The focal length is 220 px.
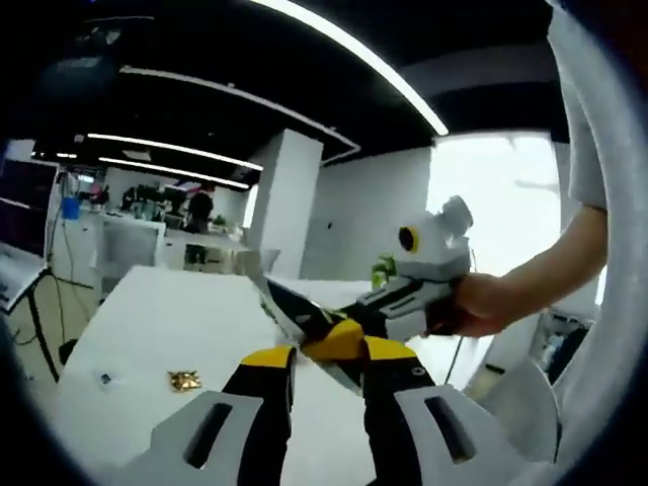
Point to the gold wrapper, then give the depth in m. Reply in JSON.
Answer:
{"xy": [184, 381], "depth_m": 0.271}

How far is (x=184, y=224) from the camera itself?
3.399 meters

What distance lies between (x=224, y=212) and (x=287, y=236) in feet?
11.275

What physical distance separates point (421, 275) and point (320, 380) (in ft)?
1.202

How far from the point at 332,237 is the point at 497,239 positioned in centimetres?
263.5

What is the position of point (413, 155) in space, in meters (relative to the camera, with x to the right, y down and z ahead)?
(1.244, -1.267, 2.763)

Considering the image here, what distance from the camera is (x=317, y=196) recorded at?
427.1 cm

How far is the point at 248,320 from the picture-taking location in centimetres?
63.7

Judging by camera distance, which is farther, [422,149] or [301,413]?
[422,149]

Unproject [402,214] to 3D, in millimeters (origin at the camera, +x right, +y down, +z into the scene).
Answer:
(1023, -393, 2811)

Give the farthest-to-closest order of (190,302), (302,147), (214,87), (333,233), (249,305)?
(333,233) > (302,147) > (214,87) > (249,305) > (190,302)

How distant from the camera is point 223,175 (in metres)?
5.481

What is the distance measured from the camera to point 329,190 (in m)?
4.035

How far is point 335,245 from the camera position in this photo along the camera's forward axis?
3.685 metres

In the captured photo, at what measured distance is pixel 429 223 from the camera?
169 millimetres

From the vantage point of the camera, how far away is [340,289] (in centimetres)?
136.0

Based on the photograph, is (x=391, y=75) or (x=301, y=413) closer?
(x=301, y=413)

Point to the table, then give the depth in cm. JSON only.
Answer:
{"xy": [152, 315], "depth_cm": 44.5}

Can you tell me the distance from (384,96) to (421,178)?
4.015 feet

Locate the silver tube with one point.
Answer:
(276,296)
